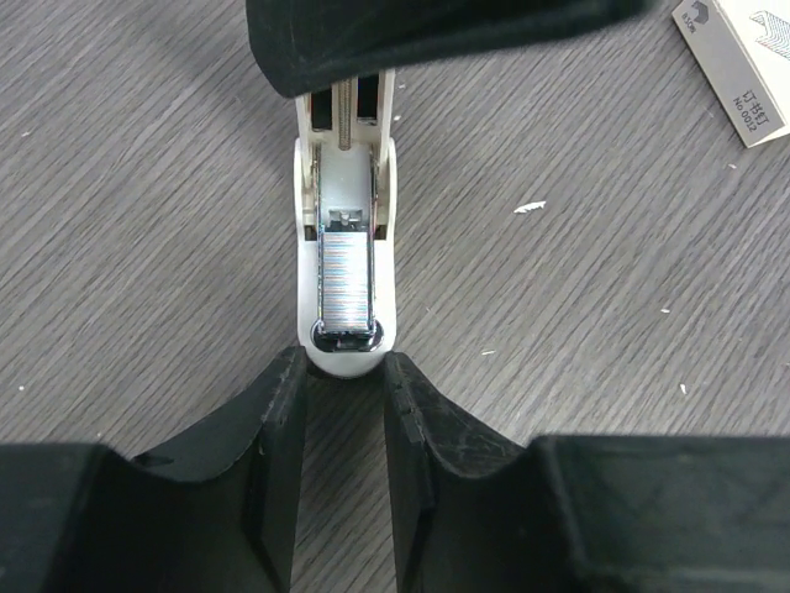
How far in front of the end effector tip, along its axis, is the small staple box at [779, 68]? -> 0.076 m.
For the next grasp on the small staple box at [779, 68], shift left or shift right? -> Right.
